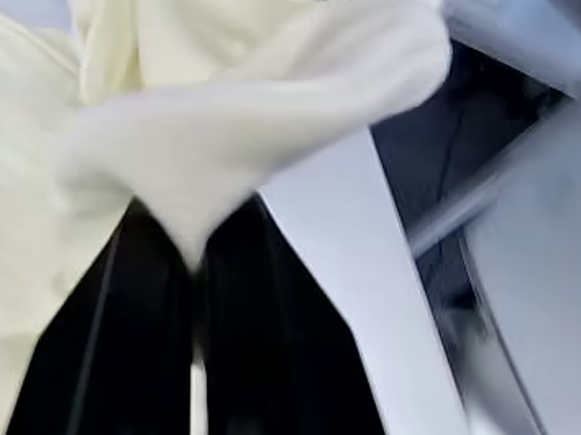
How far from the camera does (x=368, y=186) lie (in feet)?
1.241

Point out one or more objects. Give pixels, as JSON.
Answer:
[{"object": "cloth", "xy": [201, 77]}]

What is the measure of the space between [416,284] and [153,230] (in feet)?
0.949

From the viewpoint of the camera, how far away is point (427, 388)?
0.281m

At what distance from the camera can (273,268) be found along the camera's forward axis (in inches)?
2.54

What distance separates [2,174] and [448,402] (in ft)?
0.833

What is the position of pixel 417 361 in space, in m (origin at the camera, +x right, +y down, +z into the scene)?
(0.069, 0.079, 0.290)

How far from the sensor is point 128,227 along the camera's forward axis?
0.063 m

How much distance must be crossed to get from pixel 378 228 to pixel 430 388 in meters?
0.109

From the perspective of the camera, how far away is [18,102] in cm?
24.8

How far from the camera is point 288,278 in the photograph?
65 mm

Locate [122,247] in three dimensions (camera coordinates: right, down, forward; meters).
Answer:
(-0.022, 0.004, 0.062)

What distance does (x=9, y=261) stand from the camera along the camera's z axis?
194mm

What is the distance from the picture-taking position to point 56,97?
26.5 centimetres
